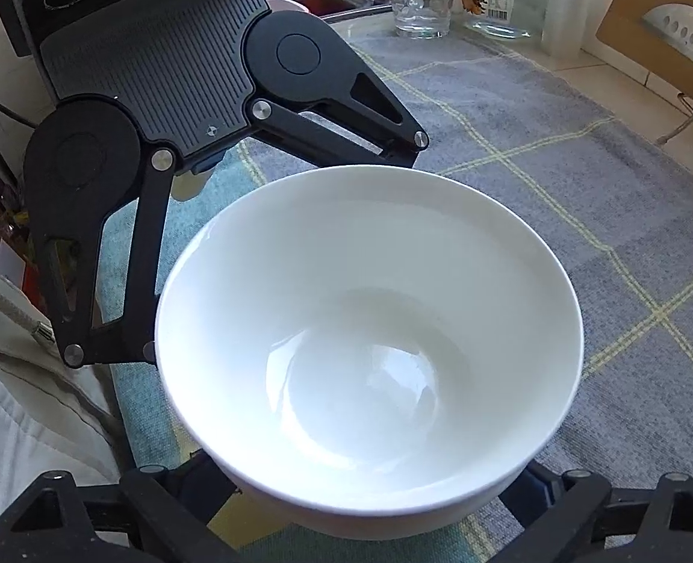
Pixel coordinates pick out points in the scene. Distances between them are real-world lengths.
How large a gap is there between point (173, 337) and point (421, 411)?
2.70 inches

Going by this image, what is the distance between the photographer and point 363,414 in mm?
120

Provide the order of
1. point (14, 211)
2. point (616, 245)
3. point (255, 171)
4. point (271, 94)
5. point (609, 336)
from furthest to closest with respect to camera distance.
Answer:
point (14, 211)
point (255, 171)
point (616, 245)
point (609, 336)
point (271, 94)

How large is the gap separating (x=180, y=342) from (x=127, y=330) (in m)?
0.04

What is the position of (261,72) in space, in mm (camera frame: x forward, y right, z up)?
(133, -28, 69)

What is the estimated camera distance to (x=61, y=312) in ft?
0.39

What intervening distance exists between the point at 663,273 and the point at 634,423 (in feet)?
0.35

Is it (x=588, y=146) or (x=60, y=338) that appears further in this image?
(x=588, y=146)

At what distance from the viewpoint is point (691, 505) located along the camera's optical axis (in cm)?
5.9

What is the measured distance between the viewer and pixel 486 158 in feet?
0.97

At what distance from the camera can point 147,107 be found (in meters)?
0.12

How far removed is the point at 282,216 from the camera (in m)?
0.13

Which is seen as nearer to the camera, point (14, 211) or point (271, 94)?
point (271, 94)

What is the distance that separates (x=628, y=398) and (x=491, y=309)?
12.2 centimetres

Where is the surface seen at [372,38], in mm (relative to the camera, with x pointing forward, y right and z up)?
(456, 26, 279)

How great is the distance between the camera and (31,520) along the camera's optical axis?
6.2 cm

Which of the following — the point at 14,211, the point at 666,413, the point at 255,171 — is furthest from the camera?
the point at 14,211

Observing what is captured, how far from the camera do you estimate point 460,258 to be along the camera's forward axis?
0.12 meters

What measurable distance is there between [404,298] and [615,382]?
0.430 ft

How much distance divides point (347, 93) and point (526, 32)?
1.418ft

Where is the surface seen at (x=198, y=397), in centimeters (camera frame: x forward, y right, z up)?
(9.7, -3.4, -2.6)

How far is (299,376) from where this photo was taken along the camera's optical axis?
0.412ft

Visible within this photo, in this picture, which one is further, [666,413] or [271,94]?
[666,413]
